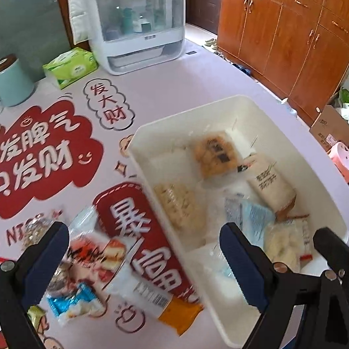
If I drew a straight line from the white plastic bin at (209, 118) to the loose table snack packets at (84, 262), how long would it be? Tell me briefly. ~29.8 cm
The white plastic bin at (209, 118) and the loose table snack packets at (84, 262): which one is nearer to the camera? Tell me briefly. The loose table snack packets is nearer the lens.
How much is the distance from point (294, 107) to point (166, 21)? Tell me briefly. It's about 164.2 cm.
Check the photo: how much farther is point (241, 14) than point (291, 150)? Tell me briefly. Point (241, 14) is 112.6 cm farther back.
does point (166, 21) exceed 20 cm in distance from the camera Yes
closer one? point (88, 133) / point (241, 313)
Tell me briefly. Point (241, 313) is in front.
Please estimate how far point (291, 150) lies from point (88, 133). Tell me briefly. ~38.4 cm
